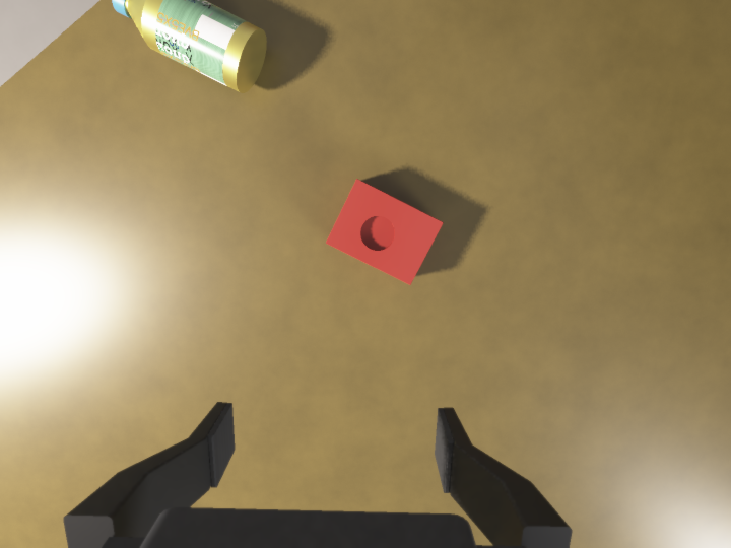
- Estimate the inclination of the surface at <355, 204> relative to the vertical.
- about 90°
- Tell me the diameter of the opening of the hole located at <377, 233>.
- about 1.5 in
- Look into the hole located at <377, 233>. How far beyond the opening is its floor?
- about 0.4 in
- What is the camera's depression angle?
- about 81°
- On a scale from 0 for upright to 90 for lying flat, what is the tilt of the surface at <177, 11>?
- about 80°
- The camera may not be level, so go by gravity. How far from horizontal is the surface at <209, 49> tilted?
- about 22°
